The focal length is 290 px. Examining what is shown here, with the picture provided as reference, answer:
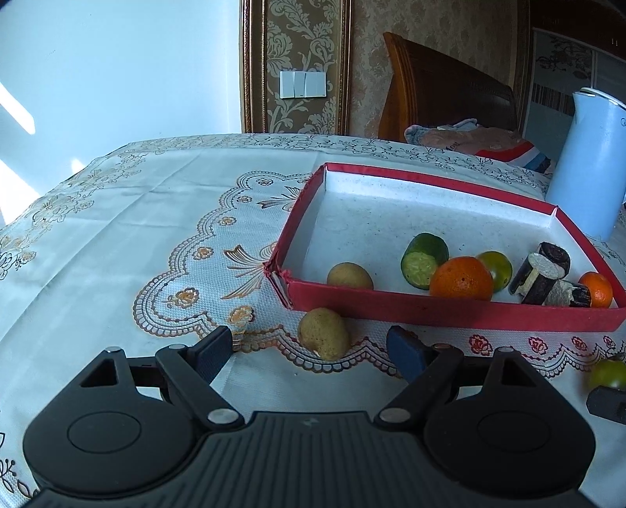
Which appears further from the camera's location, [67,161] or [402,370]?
[67,161]

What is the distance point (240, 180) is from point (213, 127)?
0.539 metres

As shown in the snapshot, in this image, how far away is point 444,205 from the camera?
0.311 m

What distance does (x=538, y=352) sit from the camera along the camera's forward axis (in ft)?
0.503

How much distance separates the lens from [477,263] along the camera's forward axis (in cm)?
16.4

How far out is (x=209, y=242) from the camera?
249 mm

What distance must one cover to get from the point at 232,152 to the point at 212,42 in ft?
1.568

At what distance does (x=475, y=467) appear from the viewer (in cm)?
4.0

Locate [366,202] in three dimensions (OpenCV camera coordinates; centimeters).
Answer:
(6.1, -6.3, 31.0)

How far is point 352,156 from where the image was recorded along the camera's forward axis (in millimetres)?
453

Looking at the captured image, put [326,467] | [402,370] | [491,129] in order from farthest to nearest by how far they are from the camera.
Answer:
[491,129] → [402,370] → [326,467]

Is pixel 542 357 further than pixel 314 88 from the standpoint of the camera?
No

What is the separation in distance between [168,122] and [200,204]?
0.592m

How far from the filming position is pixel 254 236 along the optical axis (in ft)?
0.846

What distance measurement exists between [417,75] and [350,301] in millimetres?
1243

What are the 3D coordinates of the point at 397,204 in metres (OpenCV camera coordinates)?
(0.097, -0.062, 0.311)

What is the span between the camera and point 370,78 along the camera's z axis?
1.009 meters
